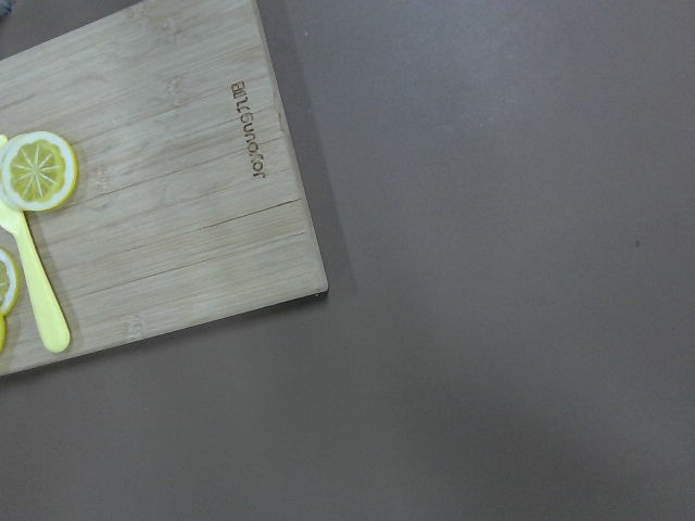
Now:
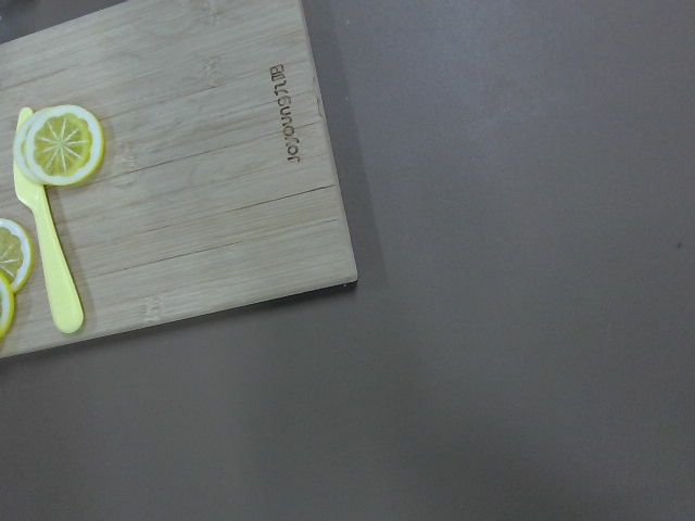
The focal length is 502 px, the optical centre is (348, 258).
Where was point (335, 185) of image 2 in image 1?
[300, 198]
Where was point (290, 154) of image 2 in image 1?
[255, 170]
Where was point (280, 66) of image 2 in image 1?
[241, 83]
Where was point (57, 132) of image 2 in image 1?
[31, 159]
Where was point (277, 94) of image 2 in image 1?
[240, 112]
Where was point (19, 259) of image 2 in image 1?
[5, 284]
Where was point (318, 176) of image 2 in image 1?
[284, 191]
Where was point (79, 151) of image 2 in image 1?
[54, 177]
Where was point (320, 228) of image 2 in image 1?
[289, 242]
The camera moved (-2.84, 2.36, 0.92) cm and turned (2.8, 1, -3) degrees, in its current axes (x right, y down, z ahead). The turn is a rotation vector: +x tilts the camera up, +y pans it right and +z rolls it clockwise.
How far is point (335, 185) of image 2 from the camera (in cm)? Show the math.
Same point in image 1: (300, 198)
Lens distortion: small
With the camera's turn undone = (300, 198) rotated by (-2.8, -1, 3) degrees = (294, 220)
Shift in x = 294 − 335 = -41 px
Pixels from centre = 294 − 348 = -54 px
Depth = (focal length × move right − pixels from centre × move ahead) / shift = (502 × (-2.84) − (-54) × 0.92) / (-41) = (-1425.68 − (-49.68)) / (-41) = -1376 / (-41) = 33.6 cm
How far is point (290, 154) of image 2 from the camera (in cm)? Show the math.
Same point in image 1: (255, 170)
Lens distortion: small
With the camera's turn undone = (255, 170) rotated by (-2.8, -1, 3) degrees = (251, 190)
Shift in x = 251 − 290 = -39 px
Pixels from centre = 251 − 348 = -97 px
Depth = (focal length × move right − pixels from centre × move ahead) / shift = (502 × (-2.84) − (-97) × 0.92) / (-39) = (-1425.68 − (-89.24)) / (-39) = -1336.44 / (-39) = 34.3 cm
